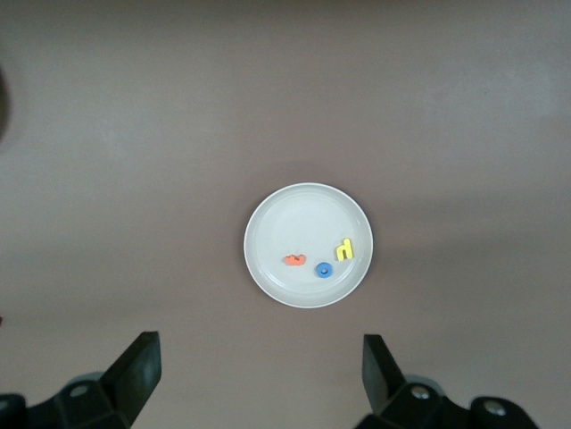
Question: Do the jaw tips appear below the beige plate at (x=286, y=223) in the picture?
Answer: Yes.

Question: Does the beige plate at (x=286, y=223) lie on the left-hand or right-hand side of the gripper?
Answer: Right.

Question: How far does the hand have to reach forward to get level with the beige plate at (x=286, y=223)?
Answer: 383 millimetres.

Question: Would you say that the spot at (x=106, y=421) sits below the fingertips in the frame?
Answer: Yes.

